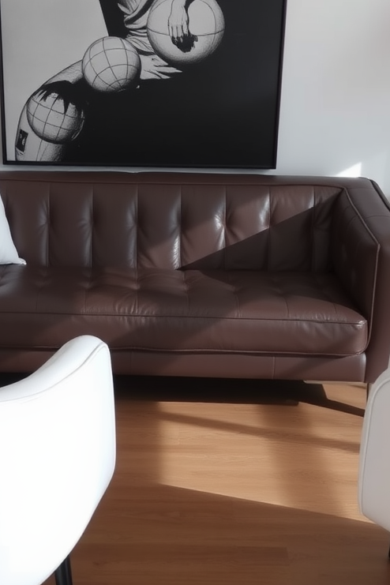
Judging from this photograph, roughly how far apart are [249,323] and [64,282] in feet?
2.34

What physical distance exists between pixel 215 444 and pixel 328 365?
501mm

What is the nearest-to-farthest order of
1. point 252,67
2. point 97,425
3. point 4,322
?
point 97,425, point 4,322, point 252,67

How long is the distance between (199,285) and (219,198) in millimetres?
436

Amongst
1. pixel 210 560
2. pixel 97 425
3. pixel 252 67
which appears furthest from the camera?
pixel 252 67

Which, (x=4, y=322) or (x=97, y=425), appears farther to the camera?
(x=4, y=322)

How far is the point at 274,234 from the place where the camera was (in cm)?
372

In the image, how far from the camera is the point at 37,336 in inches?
125

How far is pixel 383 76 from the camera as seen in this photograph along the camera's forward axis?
394cm

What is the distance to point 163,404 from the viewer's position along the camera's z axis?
3.36 meters

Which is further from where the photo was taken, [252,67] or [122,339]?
[252,67]

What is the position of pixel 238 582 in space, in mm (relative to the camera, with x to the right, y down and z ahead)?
(111, 761, 2480)

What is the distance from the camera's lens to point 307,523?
2.74 meters

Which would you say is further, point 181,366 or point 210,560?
point 181,366

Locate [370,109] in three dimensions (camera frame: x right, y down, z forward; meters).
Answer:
(0.76, -0.79, 3.99)

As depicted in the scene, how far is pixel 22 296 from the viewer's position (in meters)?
3.21

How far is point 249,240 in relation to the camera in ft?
12.2

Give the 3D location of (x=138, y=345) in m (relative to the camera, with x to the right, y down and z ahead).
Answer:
(-0.20, 0.18, 3.23)

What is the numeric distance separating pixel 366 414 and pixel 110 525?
96 centimetres

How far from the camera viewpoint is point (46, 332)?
3.18 m

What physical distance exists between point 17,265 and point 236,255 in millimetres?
876

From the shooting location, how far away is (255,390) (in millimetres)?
3505

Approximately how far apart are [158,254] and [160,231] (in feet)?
0.30
